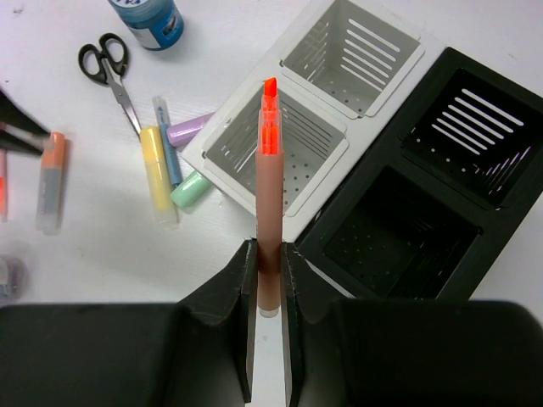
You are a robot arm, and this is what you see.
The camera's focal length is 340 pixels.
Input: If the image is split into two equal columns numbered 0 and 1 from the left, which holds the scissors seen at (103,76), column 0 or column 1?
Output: Column 0.
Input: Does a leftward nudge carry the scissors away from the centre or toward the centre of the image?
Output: Away from the centre.
